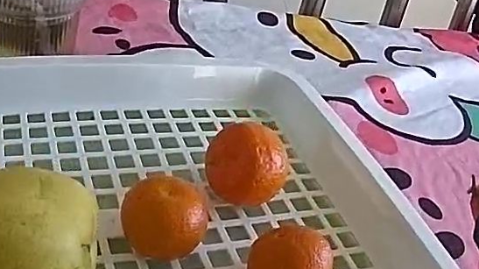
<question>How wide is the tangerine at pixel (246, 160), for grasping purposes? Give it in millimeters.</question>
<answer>44 mm.</answer>
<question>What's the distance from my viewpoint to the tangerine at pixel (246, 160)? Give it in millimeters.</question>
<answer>273 mm.</answer>
